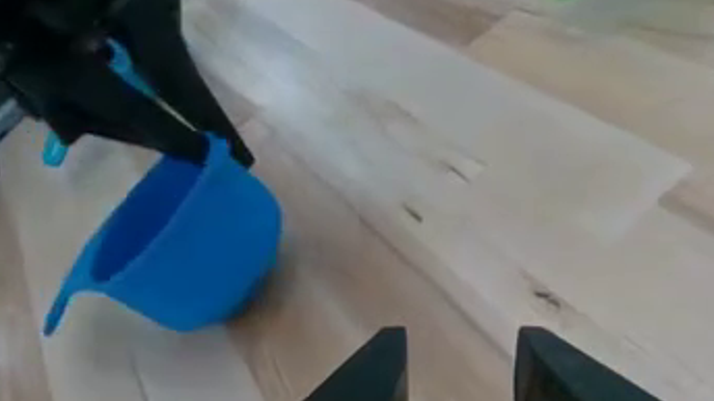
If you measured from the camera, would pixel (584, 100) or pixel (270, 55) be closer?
pixel (584, 100)
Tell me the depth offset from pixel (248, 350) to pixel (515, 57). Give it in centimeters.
4.7
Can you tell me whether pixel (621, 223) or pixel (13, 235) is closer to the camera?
pixel (621, 223)
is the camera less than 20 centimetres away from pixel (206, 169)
no
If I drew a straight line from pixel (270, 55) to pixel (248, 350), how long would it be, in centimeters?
23.2
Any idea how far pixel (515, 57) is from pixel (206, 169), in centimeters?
16.1
